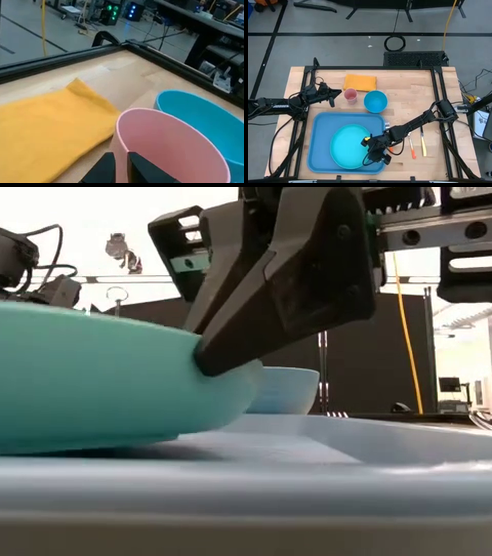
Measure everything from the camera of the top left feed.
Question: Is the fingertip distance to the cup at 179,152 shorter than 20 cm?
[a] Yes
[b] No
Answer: a

